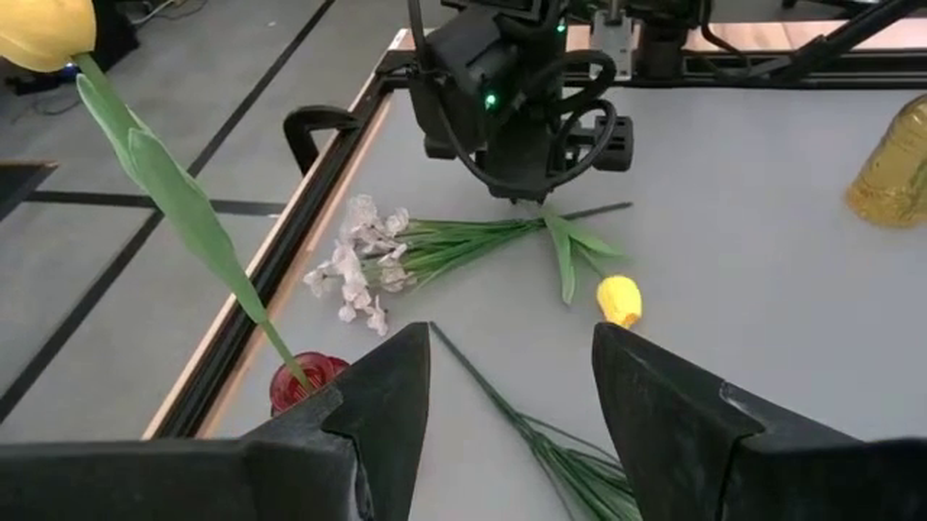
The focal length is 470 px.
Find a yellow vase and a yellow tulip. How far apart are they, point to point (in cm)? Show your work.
Yellow vase: at (887, 194), depth: about 40.8 cm
Yellow tulip: at (619, 294), depth: about 37.3 cm
Gap in the image plane: about 26.3 cm
Depth gap = 40.8 - 37.3 = 3.5 cm
Distance = sqrt(gap in the image plane^2 + depth gap^2) = sqrt(26.3^2 + 3.5^2) = 26.5 cm
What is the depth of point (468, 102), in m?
0.289
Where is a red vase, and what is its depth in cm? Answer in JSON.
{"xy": [320, 366], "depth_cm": 24.5}
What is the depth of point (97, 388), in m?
1.431
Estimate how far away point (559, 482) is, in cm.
31.4
